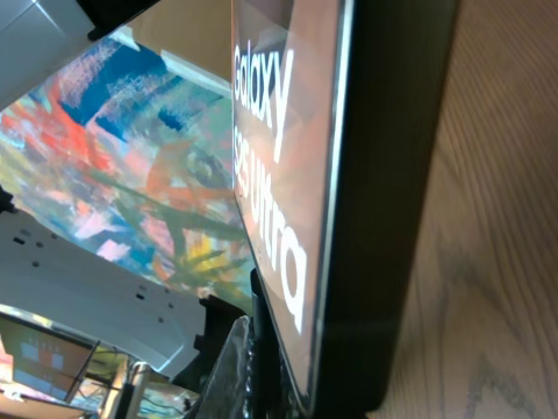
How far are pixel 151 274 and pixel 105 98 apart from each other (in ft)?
2.282

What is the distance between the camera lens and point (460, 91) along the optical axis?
40.9 cm

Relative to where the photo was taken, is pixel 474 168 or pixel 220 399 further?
pixel 474 168

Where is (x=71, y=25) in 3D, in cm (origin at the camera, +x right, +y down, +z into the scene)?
(-10.1, -9.0, 17.7)

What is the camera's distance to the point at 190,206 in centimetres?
107.7

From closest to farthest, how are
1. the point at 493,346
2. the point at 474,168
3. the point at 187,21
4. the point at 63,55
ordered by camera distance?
the point at 63,55 < the point at 493,346 < the point at 474,168 < the point at 187,21

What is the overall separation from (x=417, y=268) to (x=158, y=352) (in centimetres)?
24.9

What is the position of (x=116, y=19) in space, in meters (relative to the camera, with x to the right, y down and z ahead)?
(-0.080, -0.094, 0.180)

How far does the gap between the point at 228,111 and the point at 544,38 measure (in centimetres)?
61.6

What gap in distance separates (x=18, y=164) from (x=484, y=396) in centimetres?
116.6

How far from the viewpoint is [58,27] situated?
177mm

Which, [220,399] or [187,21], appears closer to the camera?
[220,399]

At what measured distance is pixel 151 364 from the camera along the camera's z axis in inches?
12.38

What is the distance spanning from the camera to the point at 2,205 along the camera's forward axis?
0.903ft

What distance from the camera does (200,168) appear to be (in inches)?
38.00

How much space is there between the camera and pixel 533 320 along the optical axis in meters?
0.256

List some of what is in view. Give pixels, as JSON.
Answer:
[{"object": "phone", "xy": [378, 175]}]

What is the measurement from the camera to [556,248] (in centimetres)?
26.1
